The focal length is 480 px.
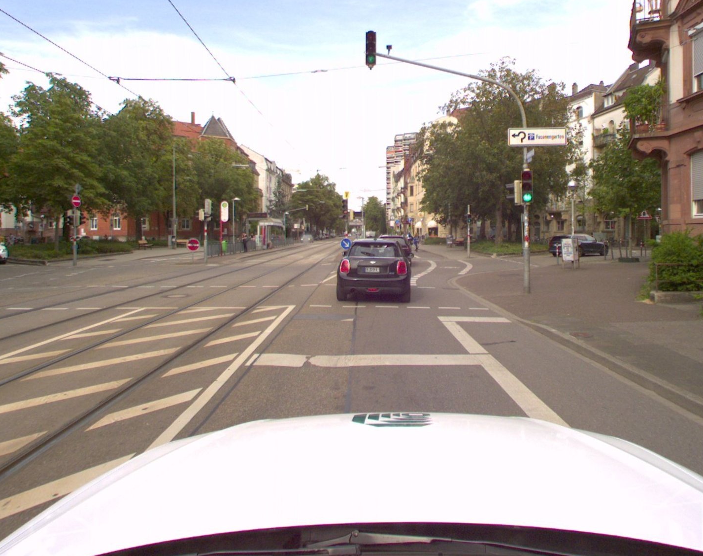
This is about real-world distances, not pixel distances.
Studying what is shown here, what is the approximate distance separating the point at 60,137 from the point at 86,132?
5.23 feet

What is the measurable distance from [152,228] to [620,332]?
241 feet

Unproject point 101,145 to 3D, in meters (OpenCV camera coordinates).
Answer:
(-20.55, -10.93, 40.29)

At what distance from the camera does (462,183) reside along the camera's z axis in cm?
3351

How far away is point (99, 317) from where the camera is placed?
9.42m

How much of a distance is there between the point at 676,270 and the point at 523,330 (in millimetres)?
4460

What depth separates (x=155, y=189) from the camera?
172 ft

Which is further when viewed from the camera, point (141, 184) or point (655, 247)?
point (141, 184)

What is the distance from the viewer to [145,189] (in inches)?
1784

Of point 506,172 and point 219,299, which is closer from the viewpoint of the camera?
point 219,299

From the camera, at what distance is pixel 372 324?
8.12 meters

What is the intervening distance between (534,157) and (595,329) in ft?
81.6

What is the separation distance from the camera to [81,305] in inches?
431

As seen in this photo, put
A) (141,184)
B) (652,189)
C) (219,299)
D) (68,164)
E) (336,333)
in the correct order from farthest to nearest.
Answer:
(141,184), (68,164), (652,189), (219,299), (336,333)

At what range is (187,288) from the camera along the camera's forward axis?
547 inches

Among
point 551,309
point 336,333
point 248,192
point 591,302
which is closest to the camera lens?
point 336,333

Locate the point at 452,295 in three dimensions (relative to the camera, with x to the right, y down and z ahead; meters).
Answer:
(2.63, 0.44, 12.13)

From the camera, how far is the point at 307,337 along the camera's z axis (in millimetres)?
7229

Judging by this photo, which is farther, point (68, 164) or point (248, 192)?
point (248, 192)

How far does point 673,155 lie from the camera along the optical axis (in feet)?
47.8

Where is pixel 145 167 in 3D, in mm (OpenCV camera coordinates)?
(-19219, -10377, 45558)

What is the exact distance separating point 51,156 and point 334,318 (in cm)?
3310

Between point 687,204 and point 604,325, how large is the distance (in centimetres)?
978
